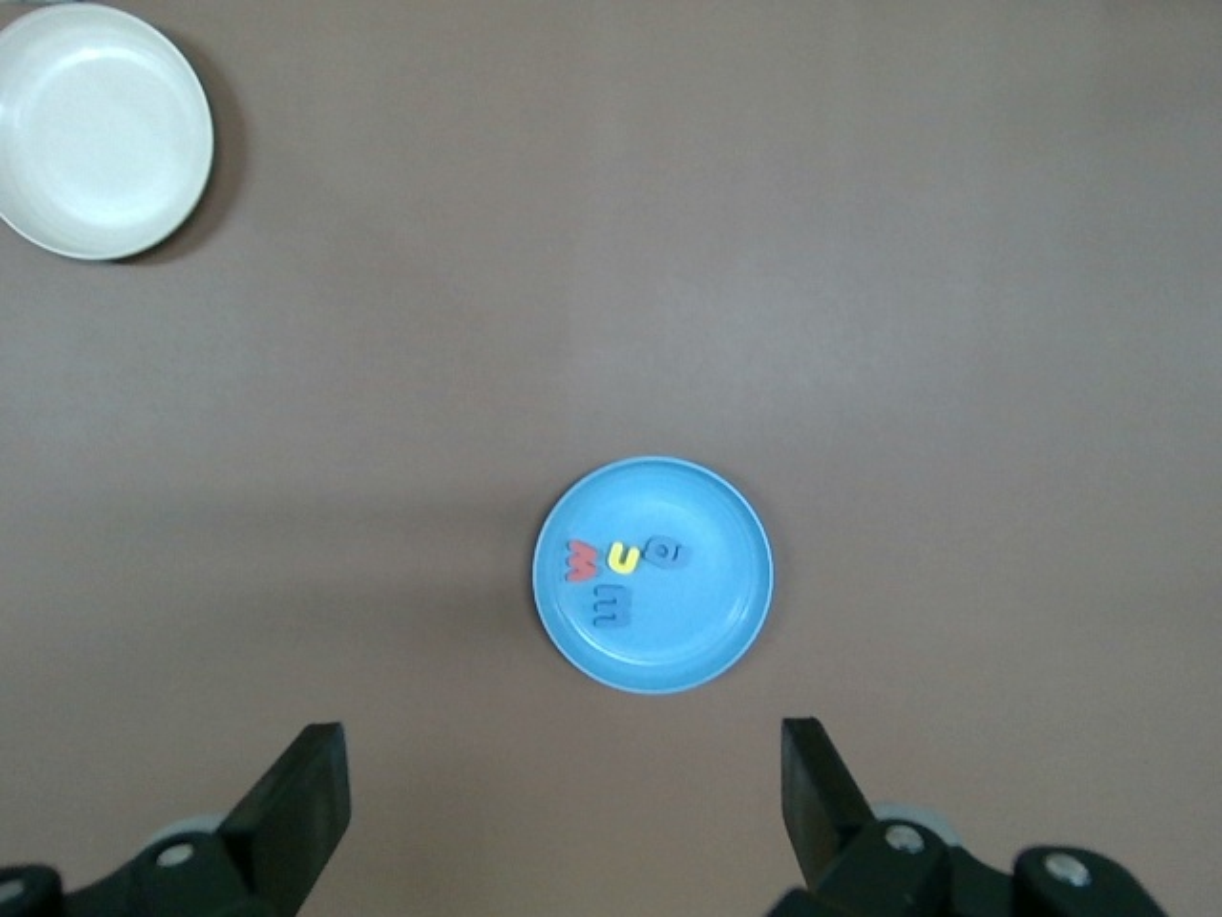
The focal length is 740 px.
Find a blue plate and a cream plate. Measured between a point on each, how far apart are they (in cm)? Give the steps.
Blue plate: at (652, 553), depth ≈ 62.5 cm
Cream plate: at (104, 106), depth ≈ 61.5 cm
Difference across the image ≈ 59.4 cm
Depth difference = 62.5 − 61.5 = 1.0 cm
Straight-line distance = √(difference across the image² + depth difference²) = √(59.4² + 1.0²) = 59.4 cm
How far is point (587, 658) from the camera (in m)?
0.623
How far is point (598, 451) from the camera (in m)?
0.628
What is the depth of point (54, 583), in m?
0.644
